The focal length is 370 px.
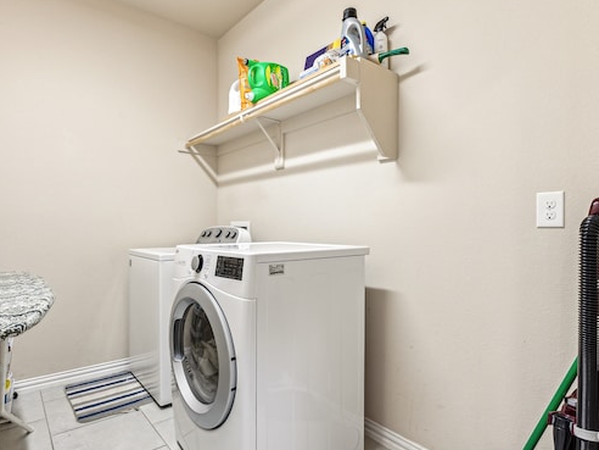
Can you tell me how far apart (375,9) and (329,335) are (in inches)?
61.1

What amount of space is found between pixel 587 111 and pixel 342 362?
4.02 ft

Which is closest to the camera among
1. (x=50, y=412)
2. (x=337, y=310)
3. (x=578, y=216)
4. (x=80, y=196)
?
(x=578, y=216)

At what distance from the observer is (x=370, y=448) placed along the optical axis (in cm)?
171

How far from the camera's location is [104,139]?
8.11 feet

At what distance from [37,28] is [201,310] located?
83.4 inches

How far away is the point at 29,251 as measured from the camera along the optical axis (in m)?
2.18

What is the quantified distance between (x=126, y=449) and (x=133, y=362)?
2.81ft

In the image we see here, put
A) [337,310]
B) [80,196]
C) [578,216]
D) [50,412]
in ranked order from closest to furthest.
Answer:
[578,216] < [337,310] < [50,412] < [80,196]

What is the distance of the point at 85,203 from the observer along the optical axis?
94.1 inches

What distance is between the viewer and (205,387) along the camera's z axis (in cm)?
147

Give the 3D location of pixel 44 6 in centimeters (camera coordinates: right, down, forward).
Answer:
(-159, -136, 227)

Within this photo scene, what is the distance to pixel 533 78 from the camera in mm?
1311

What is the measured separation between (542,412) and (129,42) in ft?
10.2

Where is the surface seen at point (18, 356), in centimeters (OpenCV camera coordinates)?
(-169, 79, 215)

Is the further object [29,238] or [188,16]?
[188,16]

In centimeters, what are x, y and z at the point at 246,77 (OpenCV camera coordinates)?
(-31, -85, 213)

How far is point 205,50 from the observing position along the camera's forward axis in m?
2.98

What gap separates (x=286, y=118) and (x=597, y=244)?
1702 mm

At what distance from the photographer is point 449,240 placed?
153cm

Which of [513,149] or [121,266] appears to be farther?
[121,266]

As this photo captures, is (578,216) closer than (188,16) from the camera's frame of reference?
Yes

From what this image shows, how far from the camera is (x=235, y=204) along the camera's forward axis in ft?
9.15
